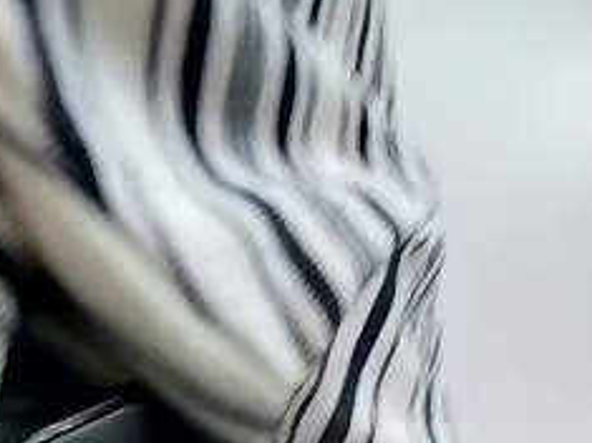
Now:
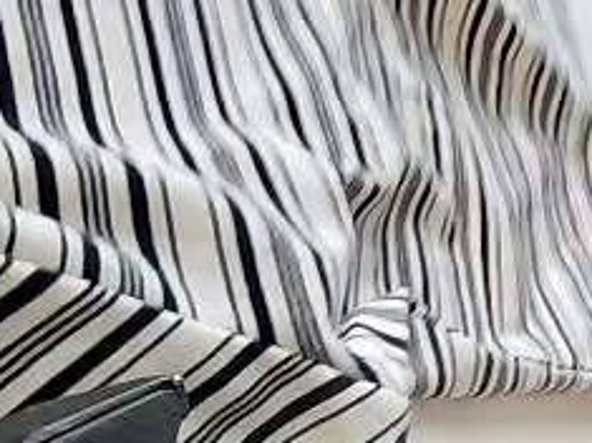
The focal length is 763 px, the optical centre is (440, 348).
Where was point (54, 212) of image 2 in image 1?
moved
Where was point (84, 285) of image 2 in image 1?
moved
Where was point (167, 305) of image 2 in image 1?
moved
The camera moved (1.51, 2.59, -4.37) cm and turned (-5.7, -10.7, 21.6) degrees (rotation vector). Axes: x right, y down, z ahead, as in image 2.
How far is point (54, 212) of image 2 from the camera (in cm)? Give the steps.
Same point in image 1: it moved, so can't triangulate
Depth ~ 14.4 cm
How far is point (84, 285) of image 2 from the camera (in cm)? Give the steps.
Same point in image 1: it moved, so can't triangulate
Depth ~ 13.5 cm
